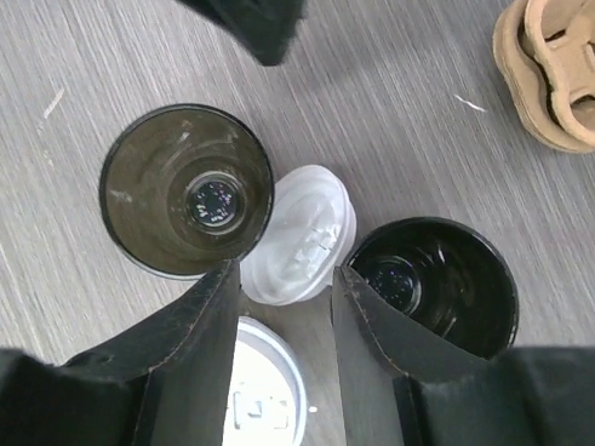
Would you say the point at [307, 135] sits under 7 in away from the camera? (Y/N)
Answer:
N.
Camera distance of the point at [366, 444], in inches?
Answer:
3.4
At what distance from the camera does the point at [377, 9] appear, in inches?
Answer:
13.2
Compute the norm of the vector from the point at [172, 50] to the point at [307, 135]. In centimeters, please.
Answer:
11.2
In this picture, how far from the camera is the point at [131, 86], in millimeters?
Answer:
331
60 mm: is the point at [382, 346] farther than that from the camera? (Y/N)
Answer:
Y.
